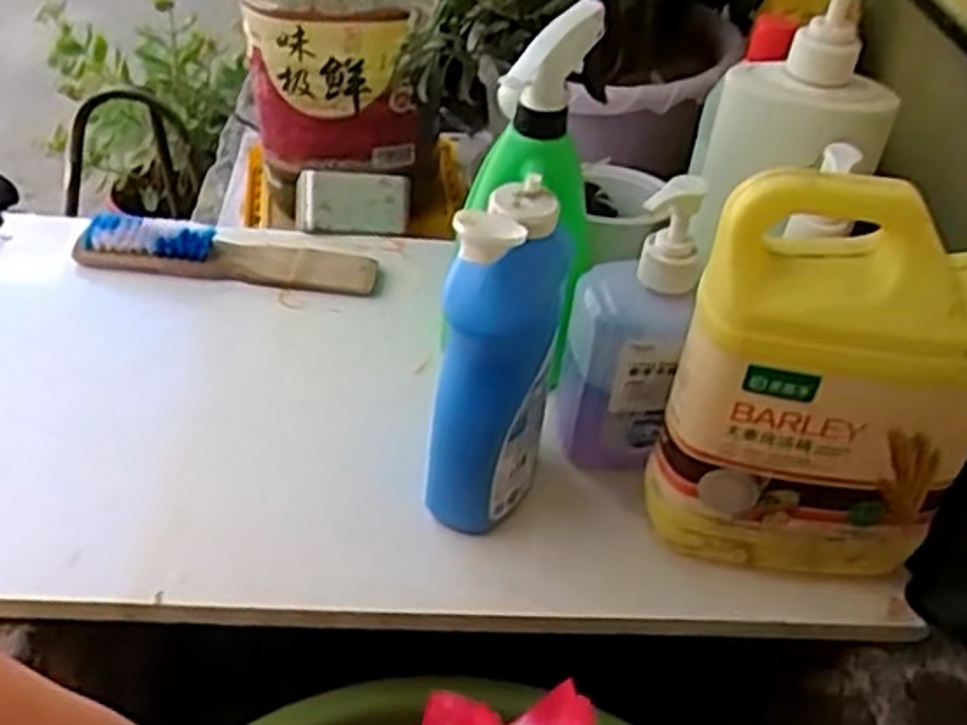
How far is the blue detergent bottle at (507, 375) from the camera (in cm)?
50.0
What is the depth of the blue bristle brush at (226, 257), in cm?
70.2
